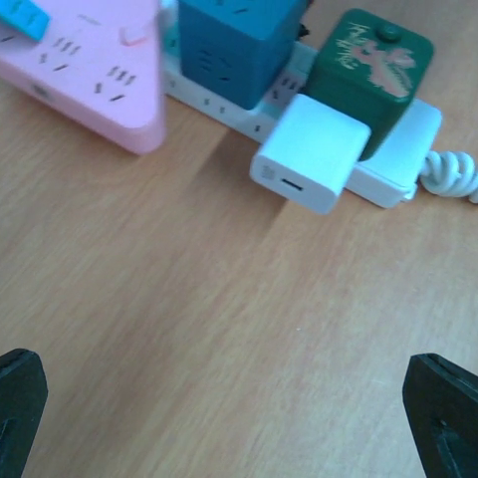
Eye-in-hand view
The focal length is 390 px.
The plug at x=307, y=159 — how wide is it in reality? Answer in a sentence. Answer: Edge to edge, the plug at x=307, y=159 spans 48 millimetres.
Could you estimate how far the blue block at x=236, y=42 is from the camera? Answer in a sentence. Answer: The depth at the blue block at x=236, y=42 is 216 millimetres.
distance from camera to the socket at x=94, y=69? Answer in a sentence. Answer: In this image, the depth of the socket at x=94, y=69 is roughly 234 millimetres.
